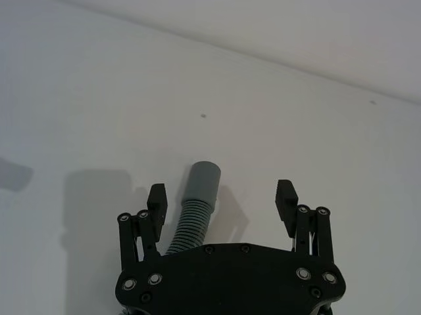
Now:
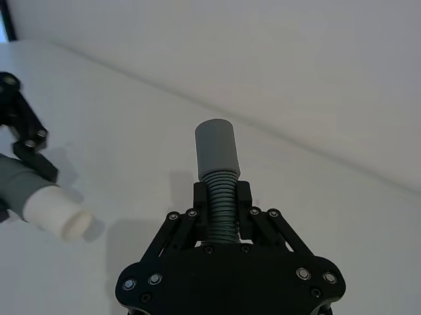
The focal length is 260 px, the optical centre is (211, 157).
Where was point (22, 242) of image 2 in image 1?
out of view
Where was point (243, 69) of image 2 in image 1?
out of view
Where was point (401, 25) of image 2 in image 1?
out of view
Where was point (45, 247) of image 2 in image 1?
out of view
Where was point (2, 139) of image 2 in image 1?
out of view
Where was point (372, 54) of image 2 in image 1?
out of view
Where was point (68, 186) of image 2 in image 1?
out of view
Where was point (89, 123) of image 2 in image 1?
out of view
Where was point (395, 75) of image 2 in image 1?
out of view
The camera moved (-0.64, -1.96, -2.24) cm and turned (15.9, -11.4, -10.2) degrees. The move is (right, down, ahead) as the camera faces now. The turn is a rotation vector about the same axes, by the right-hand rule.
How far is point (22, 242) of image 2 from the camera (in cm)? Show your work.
Same point in image 1: out of view, so can't triangulate
Depth ≈ 24.8 cm
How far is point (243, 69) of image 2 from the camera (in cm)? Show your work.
Same point in image 1: out of view, so can't triangulate
Depth ≈ 45.1 cm
